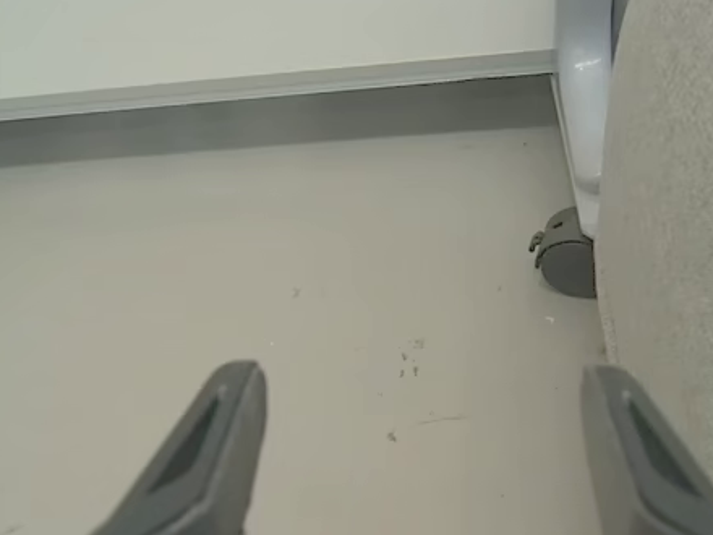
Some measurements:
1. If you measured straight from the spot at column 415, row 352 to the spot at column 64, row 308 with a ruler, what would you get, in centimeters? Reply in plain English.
The vector from the spot at column 415, row 352 to the spot at column 64, row 308 has a length of 29.7 centimeters.
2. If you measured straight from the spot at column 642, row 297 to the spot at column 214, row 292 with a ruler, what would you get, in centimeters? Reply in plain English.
The vector from the spot at column 642, row 297 to the spot at column 214, row 292 has a length of 42.6 centimeters.
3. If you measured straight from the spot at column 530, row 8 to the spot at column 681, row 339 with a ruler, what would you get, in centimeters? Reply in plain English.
The vector from the spot at column 530, row 8 to the spot at column 681, row 339 has a length of 47.3 centimeters.
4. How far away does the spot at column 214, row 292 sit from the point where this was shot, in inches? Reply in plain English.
In this image, the depth of the spot at column 214, row 292 is roughly 25.5 inches.
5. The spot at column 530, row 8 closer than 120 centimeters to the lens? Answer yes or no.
Yes
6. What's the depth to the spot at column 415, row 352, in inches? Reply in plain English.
The camera sees the spot at column 415, row 352 at a depth of 22.3 inches.
